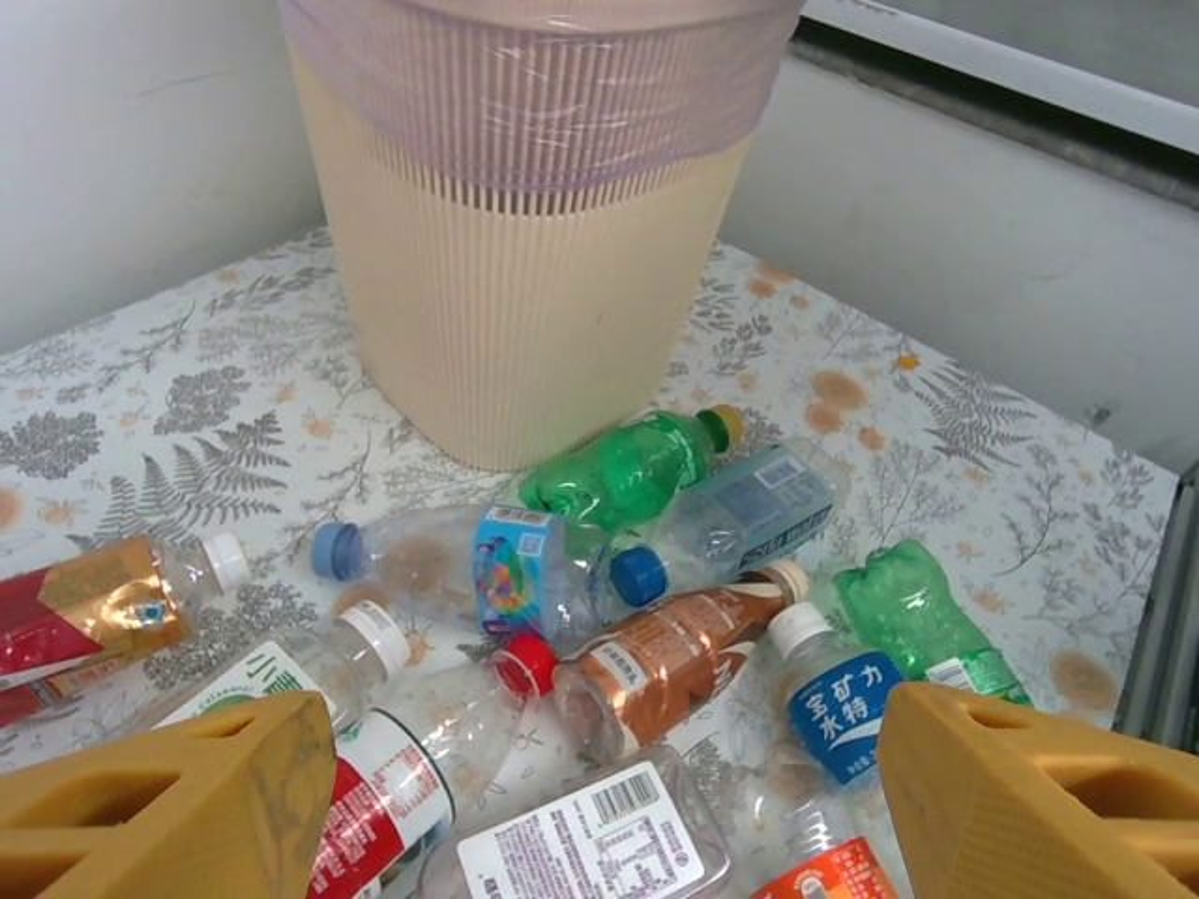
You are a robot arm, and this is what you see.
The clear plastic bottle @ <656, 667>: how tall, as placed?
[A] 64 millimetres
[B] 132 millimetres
[A]

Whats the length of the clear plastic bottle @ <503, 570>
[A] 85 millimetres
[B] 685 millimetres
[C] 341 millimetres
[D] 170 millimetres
[D]

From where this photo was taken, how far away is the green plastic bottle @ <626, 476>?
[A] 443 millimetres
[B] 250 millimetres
[A]

